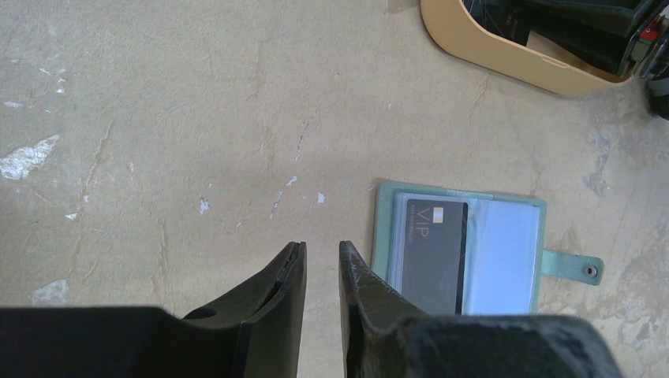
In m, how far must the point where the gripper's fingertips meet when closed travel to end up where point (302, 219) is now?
0.070

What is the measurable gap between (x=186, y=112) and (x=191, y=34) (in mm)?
45

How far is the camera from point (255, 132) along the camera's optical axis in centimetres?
20.6

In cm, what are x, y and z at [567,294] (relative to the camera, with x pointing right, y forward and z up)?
(20.6, 30.3, -9.2)

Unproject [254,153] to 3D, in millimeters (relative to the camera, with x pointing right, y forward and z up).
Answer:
(-52, 206, 23)

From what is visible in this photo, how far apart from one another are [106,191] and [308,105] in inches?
4.86

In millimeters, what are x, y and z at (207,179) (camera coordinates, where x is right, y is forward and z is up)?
(-77, 197, 7)

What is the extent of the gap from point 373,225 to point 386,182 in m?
0.031

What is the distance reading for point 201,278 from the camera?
19.6 cm

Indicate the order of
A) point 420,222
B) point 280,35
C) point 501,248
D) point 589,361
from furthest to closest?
point 501,248, point 420,222, point 280,35, point 589,361

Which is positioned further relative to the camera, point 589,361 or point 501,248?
point 501,248

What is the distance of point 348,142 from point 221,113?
82 mm

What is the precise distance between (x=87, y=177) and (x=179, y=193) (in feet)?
0.147

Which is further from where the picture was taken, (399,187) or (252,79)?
(399,187)

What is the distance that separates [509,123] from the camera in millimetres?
276

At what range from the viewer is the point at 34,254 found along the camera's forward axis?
0.551 feet

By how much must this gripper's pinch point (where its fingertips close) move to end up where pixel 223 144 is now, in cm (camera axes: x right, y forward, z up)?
(-6.1, 5.1, 5.3)

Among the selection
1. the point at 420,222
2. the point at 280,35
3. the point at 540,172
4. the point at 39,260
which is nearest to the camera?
the point at 39,260

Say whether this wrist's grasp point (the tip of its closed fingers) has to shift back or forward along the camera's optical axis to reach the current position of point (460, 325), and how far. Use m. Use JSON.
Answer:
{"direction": "back", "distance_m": 0.116}

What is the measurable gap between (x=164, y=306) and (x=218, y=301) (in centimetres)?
13.3

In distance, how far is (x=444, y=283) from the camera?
0.240m

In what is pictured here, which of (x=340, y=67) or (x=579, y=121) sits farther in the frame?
(x=579, y=121)

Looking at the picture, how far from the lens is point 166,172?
18.9cm

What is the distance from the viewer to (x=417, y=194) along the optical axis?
0.232 meters

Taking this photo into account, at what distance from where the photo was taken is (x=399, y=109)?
241mm

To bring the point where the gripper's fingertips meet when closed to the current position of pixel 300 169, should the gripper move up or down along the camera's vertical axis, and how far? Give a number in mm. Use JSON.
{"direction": "up", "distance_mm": 39}

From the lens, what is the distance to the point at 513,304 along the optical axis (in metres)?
0.268
